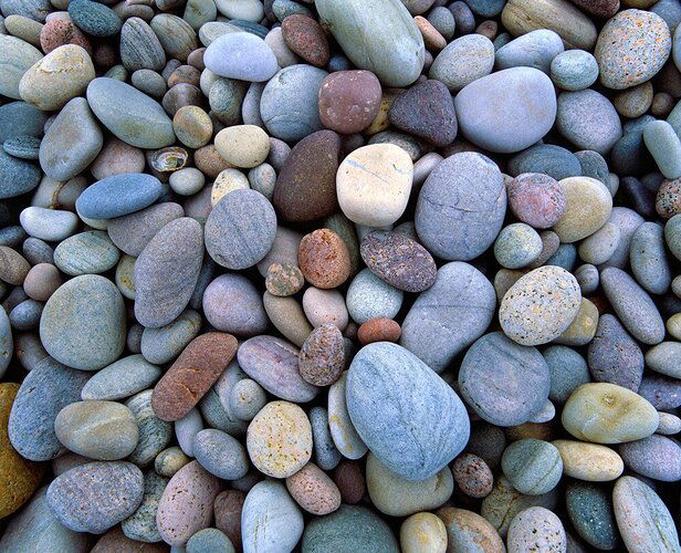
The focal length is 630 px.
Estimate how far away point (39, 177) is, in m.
0.477
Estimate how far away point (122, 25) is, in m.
0.494
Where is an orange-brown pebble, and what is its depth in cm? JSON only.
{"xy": [324, 259], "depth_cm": 41.1}
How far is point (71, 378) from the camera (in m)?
0.422
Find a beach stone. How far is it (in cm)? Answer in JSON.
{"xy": [411, 418], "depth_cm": 36.8}
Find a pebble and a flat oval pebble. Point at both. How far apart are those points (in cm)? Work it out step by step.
Pebble: pixel (608, 414), depth: about 38.5 cm
Flat oval pebble: pixel (96, 496), depth: about 37.7 cm
Gap across the image: about 31.4 cm
Depth gap = 38.5 - 37.7 = 0.8 cm
Total distance = sqrt(gap across the image^2 + depth gap^2) = sqrt(31.4^2 + 0.8^2) = 31.4 cm
